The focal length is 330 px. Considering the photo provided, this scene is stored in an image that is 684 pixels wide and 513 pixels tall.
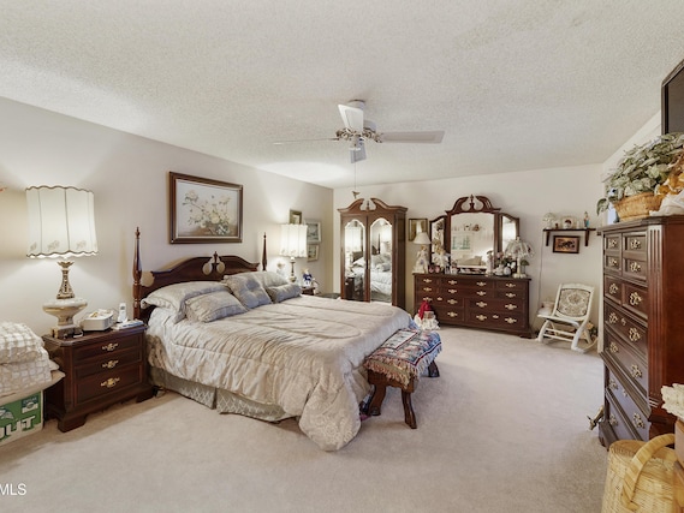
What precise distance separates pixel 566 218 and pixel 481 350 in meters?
2.31

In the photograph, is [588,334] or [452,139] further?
[588,334]

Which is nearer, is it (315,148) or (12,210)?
(12,210)

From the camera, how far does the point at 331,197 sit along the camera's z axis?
6.59 meters

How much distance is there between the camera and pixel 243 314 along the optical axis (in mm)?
3357

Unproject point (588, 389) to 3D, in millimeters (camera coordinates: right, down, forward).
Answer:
(2293, 1248, 3236)

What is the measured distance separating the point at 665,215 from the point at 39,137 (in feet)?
13.1

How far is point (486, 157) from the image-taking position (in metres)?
4.32

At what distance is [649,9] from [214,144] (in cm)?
345

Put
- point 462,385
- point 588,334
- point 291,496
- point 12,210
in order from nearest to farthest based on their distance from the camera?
1. point 291,496
2. point 12,210
3. point 462,385
4. point 588,334

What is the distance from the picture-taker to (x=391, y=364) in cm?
256

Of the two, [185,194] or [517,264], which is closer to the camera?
[185,194]

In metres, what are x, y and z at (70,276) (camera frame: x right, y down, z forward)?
(-2.37, 0.18, 2.76)

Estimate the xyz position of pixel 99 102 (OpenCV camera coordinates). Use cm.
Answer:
(-190, -120, 248)

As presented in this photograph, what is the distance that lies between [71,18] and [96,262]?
6.84ft

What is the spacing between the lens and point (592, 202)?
15.8 ft

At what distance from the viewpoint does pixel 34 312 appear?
2.55m

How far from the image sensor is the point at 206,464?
2030mm

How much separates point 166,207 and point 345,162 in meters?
2.26

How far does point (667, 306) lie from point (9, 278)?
13.1 ft

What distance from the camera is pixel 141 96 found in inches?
94.3

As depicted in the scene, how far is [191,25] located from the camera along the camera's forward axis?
1623 mm

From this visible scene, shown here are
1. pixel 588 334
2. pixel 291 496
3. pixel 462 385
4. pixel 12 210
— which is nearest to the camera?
pixel 291 496
